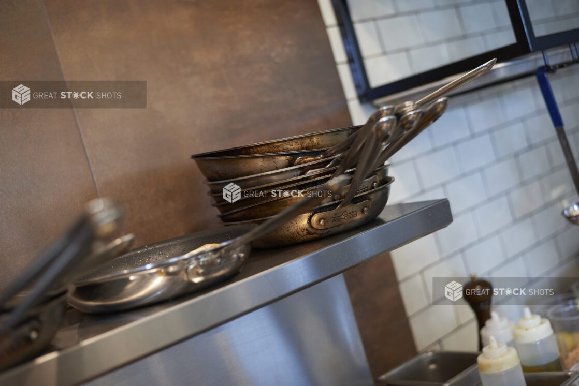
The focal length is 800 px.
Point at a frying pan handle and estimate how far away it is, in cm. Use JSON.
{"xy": [290, 212], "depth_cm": 102.3}
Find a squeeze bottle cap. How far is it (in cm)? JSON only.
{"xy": [496, 357], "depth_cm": 137.6}
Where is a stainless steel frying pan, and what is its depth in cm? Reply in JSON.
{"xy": [158, 272], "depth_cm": 103.5}
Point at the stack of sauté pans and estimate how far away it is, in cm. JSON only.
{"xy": [287, 185], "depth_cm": 121.4}
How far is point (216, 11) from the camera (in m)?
1.598
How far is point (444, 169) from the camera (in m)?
2.008
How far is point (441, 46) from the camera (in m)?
2.081
